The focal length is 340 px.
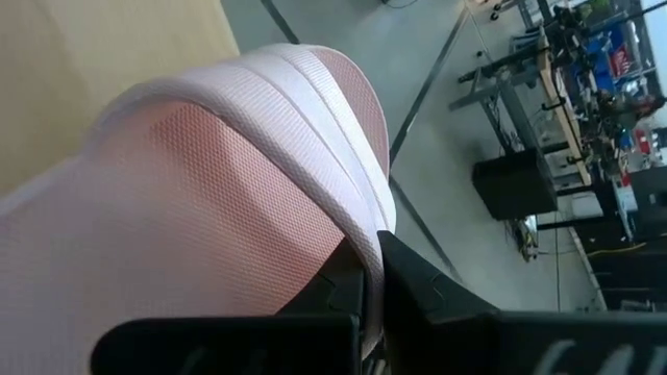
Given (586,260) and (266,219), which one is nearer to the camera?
(266,219)

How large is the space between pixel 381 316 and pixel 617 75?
452.9 cm

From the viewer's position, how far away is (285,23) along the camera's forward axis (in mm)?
1792

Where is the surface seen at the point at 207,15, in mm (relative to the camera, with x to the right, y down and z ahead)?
(-148, -194, 377)

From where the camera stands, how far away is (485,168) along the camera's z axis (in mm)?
3297

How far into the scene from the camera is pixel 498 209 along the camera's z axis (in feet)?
11.32

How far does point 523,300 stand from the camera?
3780 mm

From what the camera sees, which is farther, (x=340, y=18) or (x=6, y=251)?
(x=340, y=18)

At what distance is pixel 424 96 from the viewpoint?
2.91 meters

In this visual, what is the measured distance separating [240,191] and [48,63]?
0.770 ft

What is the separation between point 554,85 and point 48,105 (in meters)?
3.42

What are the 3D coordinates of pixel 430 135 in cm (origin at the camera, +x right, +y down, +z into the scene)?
(76.1, -43.3, 283.2)

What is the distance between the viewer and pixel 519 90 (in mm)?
3191

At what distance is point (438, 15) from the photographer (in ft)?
11.91

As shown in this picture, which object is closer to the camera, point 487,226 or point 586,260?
point 487,226

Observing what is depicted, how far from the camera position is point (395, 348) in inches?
3.01

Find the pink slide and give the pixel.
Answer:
(359,225)

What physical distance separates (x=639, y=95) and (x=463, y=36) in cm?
188.9
